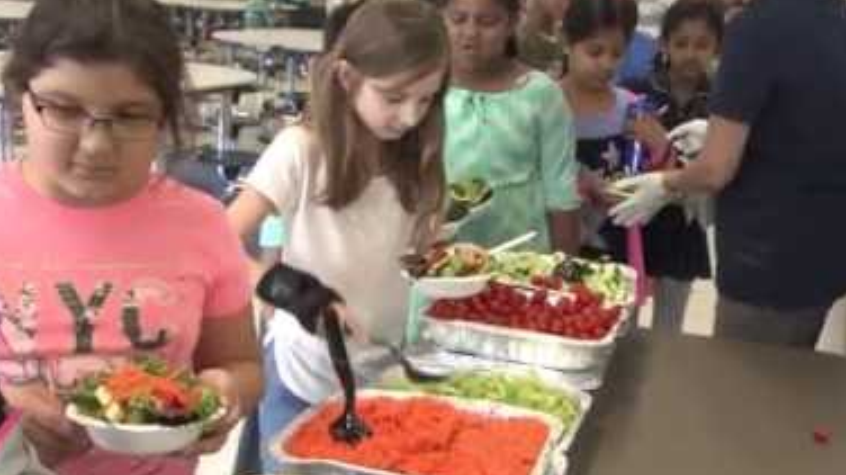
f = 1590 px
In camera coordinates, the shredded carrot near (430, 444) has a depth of 197.2 centimeters.
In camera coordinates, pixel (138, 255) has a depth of 187.4 centimeters.
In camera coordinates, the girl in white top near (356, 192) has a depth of 232.3 centimeters.
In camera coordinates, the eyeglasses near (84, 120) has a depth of 176.7 centimeters.
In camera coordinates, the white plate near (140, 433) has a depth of 166.7 centimeters.
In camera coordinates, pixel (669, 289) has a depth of 347.1 centimeters.
